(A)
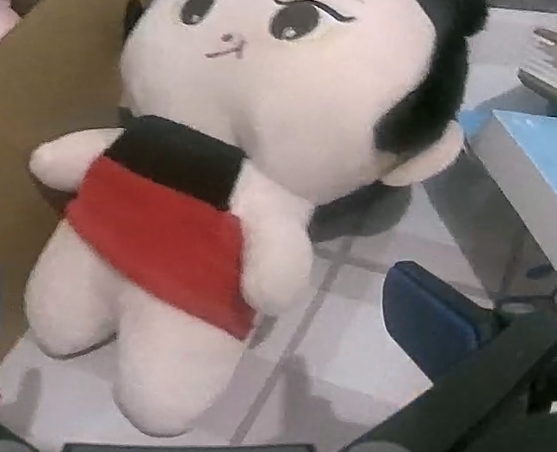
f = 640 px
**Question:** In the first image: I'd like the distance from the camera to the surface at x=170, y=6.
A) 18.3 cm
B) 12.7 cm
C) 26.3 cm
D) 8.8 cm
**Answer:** C)

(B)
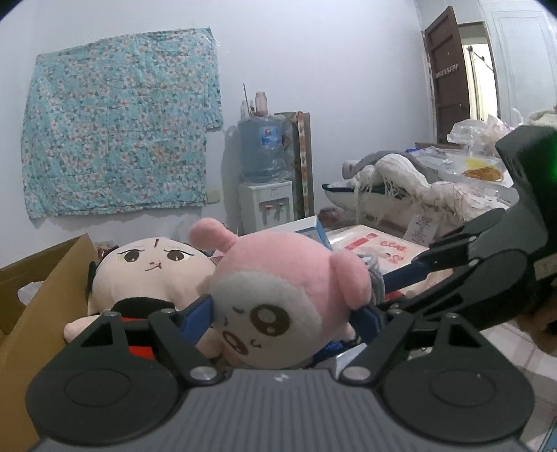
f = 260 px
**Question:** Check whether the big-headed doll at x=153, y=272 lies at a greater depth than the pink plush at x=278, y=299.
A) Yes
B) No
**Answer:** A)

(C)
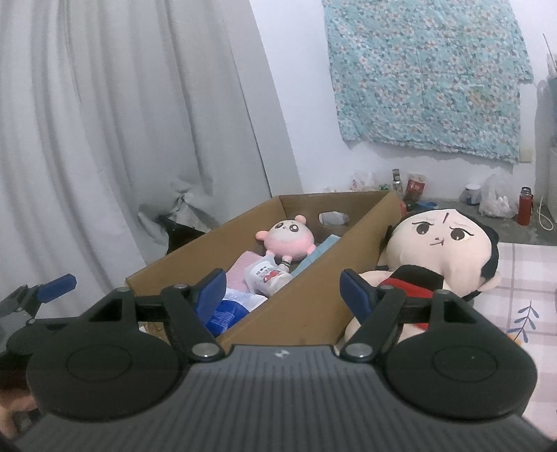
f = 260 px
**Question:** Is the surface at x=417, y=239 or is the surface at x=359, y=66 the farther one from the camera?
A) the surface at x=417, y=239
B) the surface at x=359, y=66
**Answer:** B)

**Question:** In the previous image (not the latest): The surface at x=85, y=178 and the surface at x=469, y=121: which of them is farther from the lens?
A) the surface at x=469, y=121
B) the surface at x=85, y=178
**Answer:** B)

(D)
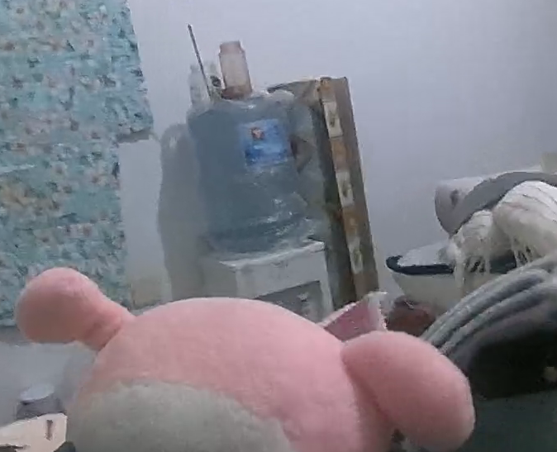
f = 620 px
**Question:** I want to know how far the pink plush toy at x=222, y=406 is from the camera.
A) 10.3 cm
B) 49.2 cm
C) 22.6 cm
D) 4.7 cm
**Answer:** A)

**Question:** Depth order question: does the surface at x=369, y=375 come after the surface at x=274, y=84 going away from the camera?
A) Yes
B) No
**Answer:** B)

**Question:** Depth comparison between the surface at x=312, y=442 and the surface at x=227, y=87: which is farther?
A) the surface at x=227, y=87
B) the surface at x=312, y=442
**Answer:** A)

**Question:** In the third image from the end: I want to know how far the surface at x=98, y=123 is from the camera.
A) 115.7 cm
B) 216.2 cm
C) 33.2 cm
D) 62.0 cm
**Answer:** A)

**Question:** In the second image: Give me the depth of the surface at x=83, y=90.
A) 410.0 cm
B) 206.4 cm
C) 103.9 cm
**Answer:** C)

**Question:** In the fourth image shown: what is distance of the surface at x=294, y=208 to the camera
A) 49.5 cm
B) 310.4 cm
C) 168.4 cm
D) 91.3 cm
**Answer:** C)

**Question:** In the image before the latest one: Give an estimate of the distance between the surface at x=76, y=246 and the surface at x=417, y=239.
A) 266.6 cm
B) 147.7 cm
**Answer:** B)

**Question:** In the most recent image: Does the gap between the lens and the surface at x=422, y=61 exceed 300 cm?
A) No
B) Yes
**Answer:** A)

